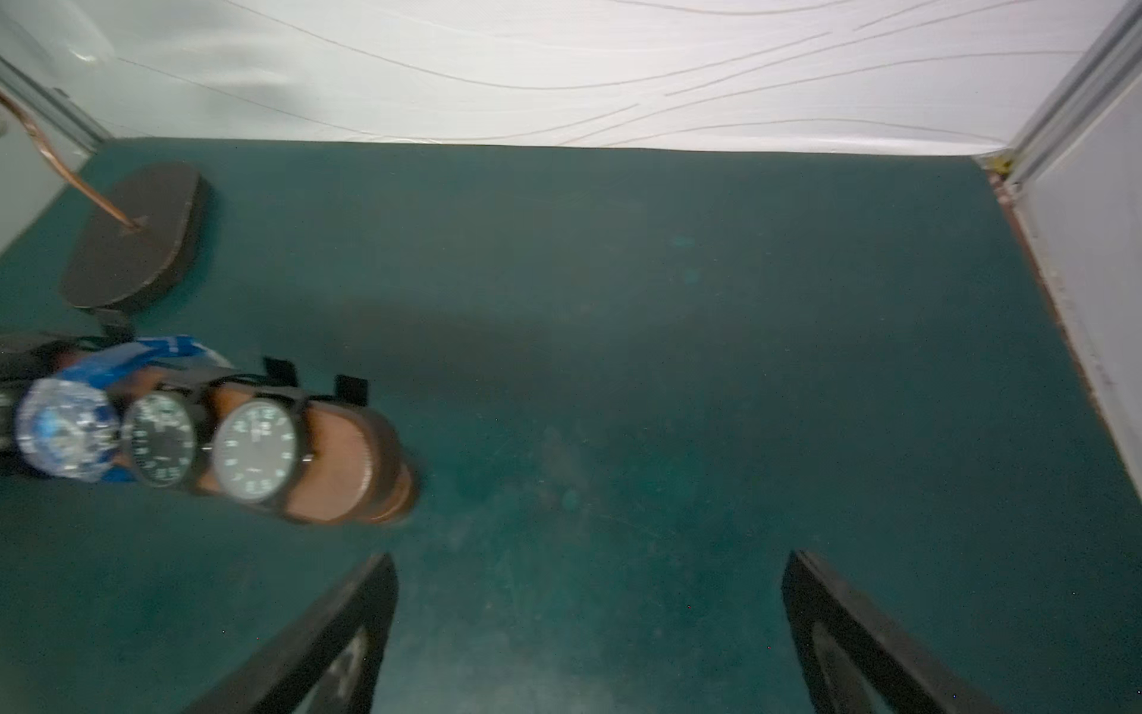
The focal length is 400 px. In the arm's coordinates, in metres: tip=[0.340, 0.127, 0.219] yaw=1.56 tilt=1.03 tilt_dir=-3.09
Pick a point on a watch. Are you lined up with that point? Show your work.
Watch: at (253, 451)
Where the gripper would land if lowered straight down: (614, 602)
Error right in the image ≈ -0.145 m
Error up in the image ≈ 0.044 m
Image right, in the arm's axes = (cos(yaw), sin(yaw)) = (cos(1.56), sin(1.56)) = (0.011, 1.000)
Image up, in the arm's axes = (-sin(yaw), cos(yaw)) = (-1.000, 0.011)
Move = error right * image right + error up * image up = -0.145 * (0.011, 1.000) + 0.044 * (-1.000, 0.011) = (-0.046, -0.145) m
Target = tip + move = (0.340, 0.127) + (-0.046, -0.145) = (0.294, -0.018) m
Distance to move = sqrt((-0.046)^2 + (-0.145)^2) = 0.152 m
Lined up (within 0.02 m)? 0.152 >= 0.02, so no
